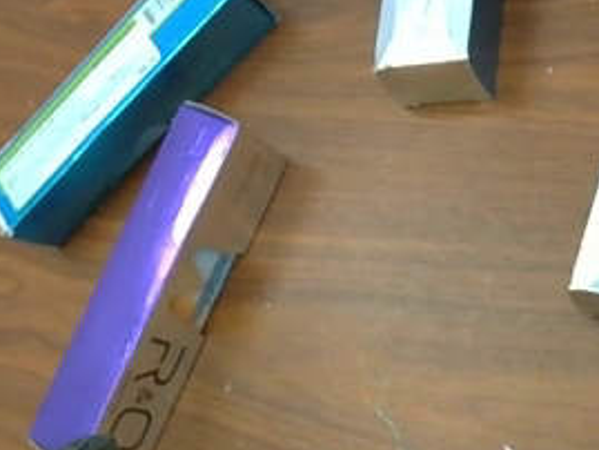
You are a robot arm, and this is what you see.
**Question:** distance camera the point at (12, 366)
Give it in cm. Just the number.
**Answer:** 52.9

**Question:** The point at (328, 317) is how far from the camera? Give it in cm. Just the number.
**Answer:** 42.7

**Question:** Let me know the depth of the point at (372, 446). Give it in cm. Just the number.
**Answer:** 39.3

**Question:** How far is the point at (59, 7) from where the picture was taken? Give it in cm. Just the number.
**Answer:** 60.4

**Question:** Camera distance of the point at (203, 279)? Give it in cm. Just the number.
**Answer:** 44.7

**Question:** What's the depth to the point at (546, 295)? Give it in cm. Just the number.
**Answer:** 37.4

